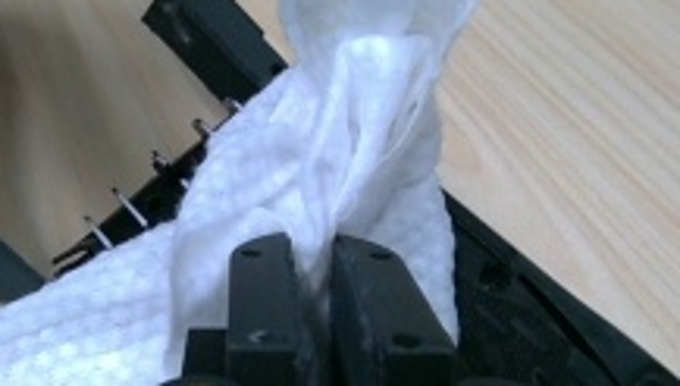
1. How far away does the surface at [202, 45] sit from the point where this was shot?
The surface at [202, 45] has a depth from the camera of 0.152 meters.
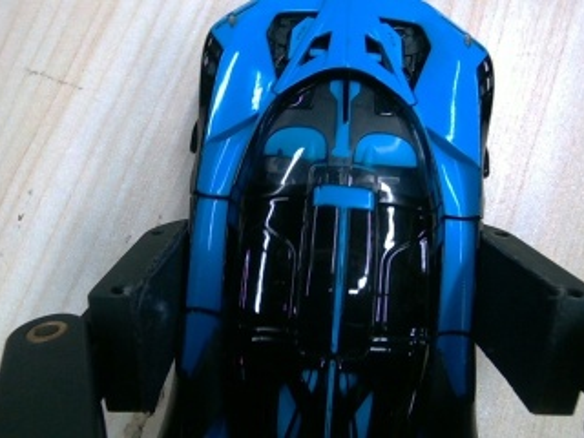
2. How far away does the surface at [480, 31] sit from the point where this was shot?
The surface at [480, 31] has a depth from the camera of 0.117 meters.
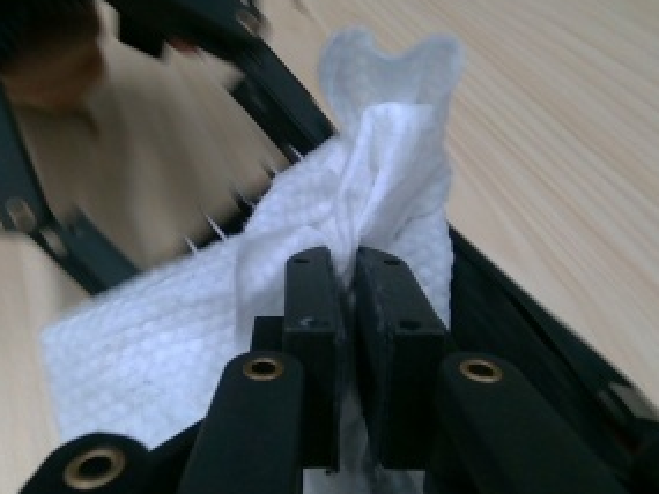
3. How far away does the surface at [495, 146] sit from the point where this was shot?
The surface at [495, 146] has a depth from the camera of 0.202 meters.
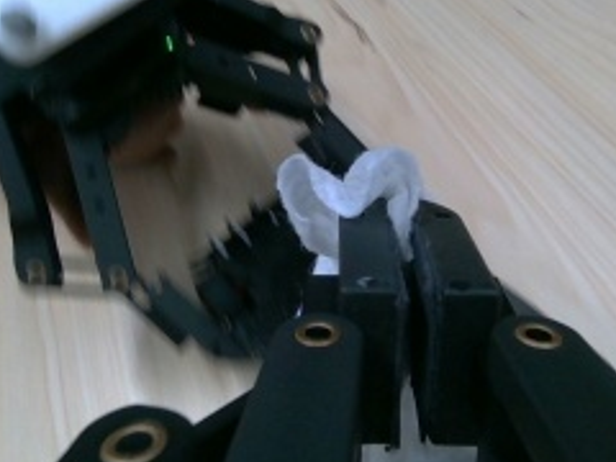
4. How far away does the surface at [11, 183] sit from the point where this was shot?
The surface at [11, 183] has a depth from the camera of 0.163 meters.
